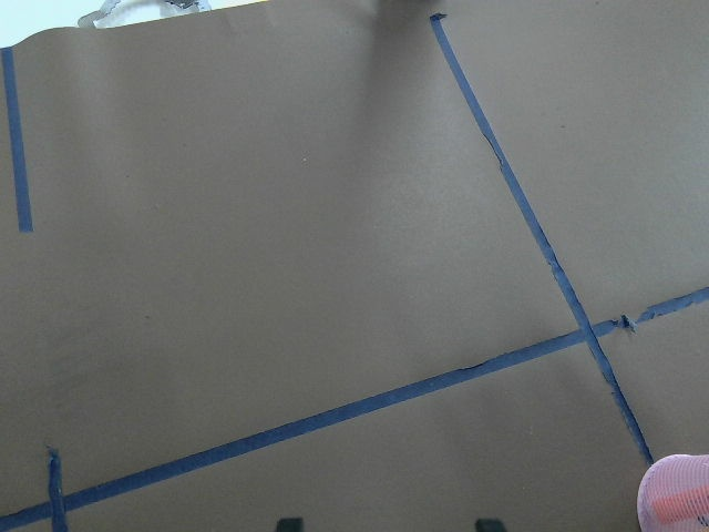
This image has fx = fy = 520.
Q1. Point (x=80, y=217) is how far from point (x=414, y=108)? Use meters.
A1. Measured in 3D, the distance from point (x=414, y=108) to point (x=80, y=217) is 0.303 m.

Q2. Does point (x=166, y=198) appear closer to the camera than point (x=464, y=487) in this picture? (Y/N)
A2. N

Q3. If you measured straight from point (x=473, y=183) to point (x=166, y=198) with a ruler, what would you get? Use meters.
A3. Straight-line distance, point (x=473, y=183) to point (x=166, y=198): 0.261 m.

